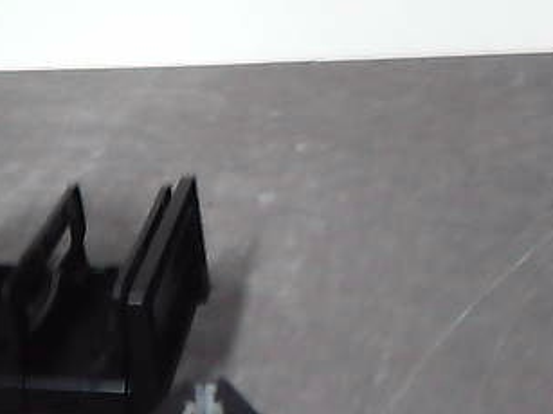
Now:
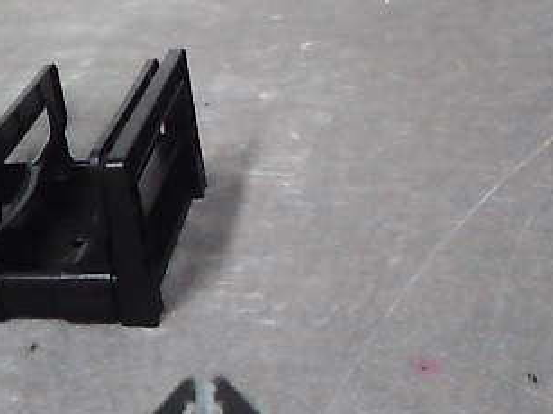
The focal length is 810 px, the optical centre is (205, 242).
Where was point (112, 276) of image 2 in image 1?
[127, 388]
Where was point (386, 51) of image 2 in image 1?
[375, 157]
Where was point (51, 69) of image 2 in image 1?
[75, 189]
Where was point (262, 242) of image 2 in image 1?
[261, 351]
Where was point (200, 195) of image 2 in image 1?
[205, 301]
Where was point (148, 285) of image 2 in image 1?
[160, 398]
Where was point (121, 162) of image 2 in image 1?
[142, 296]
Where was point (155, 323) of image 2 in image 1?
out of view
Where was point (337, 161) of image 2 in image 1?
[330, 271]
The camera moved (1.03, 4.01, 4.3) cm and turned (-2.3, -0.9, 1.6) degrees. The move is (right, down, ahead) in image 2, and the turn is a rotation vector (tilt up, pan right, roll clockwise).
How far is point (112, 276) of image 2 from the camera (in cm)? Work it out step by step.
In image 1: (127, 388)
Lens distortion: small
With the camera's turn undone = (127, 388) rotated by (2.3, 0.9, -1.6) degrees = (144, 356)
Parallax in y = 356 − 276 = 80 px
Pixels from centre = 356 − 242 = 114 px
Depth = (focal length × move down − pixels from centre × move ahead) ÷ parallax = (810 × 4.01 − 114 × 4.3) ÷ 80 = (3248.1 − 490.2) ÷ 80 = 2757.9 ÷ 80 = 34.5 cm
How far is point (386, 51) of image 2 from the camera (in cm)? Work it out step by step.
In image 1: (375, 157)
Lens distortion: small
With the camera's turn undone = (375, 157) rotated by (2.3, 0.9, -1.6) degrees = (386, 119)
Parallax in y = 119 − 51 = 68 px
Pixels from centre = 119 − 242 = -123 px
Depth = (focal length × move down − pixels from centre × move ahead) ÷ parallax = (810 × 4.01 − (-123) × 4.3) ÷ 68 = (3248.1 − (-528.9)) ÷ 68 = 3777 ÷ 68 = 55.5 cm
